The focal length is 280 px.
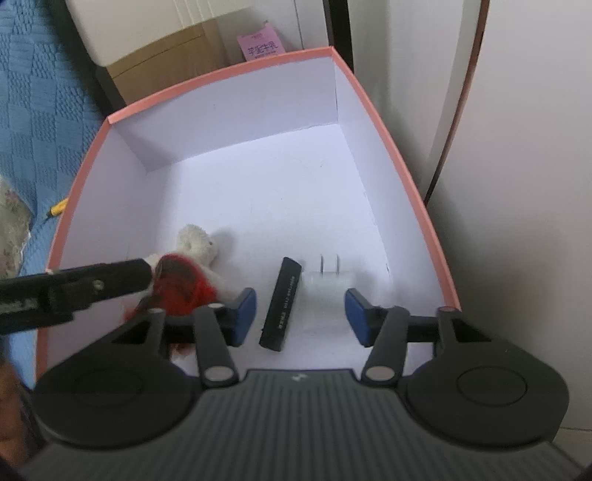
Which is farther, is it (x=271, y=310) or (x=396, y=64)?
(x=396, y=64)

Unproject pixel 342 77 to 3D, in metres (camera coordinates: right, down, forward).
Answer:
(0.044, -0.160, 0.248)

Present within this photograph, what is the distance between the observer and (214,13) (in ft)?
0.691

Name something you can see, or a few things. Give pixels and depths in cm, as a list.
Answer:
- white plush toy [196, 244]: 24.7 cm
- white plug adapter [328, 285]: 24.5 cm
- black stick [281, 303]: 22.9 cm
- pink card [259, 46]: 86.1 cm

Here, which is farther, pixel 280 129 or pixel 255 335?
pixel 280 129

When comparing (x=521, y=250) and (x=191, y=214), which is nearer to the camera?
(x=521, y=250)

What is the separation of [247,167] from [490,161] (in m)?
0.271

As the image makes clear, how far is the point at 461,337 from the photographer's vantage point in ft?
0.241

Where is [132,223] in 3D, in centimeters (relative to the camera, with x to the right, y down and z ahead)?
(-20.8, -1.2, 29.6)

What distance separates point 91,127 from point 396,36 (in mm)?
416

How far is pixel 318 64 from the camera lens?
0.262 m

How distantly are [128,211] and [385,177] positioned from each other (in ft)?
0.968

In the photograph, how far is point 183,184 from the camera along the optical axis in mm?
329

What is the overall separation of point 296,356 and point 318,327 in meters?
0.031

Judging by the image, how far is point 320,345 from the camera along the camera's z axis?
8.66 inches

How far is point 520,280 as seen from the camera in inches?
7.68

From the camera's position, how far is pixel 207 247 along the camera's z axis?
0.252 m

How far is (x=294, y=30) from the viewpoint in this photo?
94.3 cm
